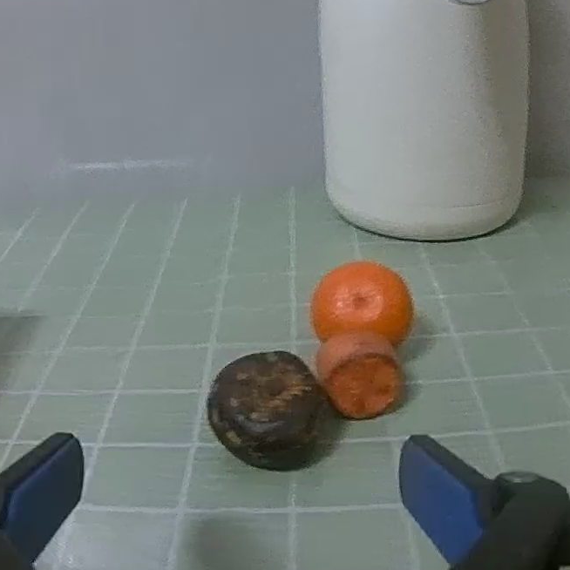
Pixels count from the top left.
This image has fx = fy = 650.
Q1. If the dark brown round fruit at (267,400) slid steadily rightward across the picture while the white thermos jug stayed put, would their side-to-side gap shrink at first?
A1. yes

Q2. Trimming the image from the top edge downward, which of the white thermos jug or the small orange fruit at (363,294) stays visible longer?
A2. the small orange fruit

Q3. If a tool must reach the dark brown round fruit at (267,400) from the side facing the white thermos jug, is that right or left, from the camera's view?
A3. right

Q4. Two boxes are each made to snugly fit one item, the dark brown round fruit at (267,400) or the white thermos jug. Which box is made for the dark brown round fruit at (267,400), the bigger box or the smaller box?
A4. the smaller box

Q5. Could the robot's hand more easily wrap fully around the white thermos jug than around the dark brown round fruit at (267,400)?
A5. no

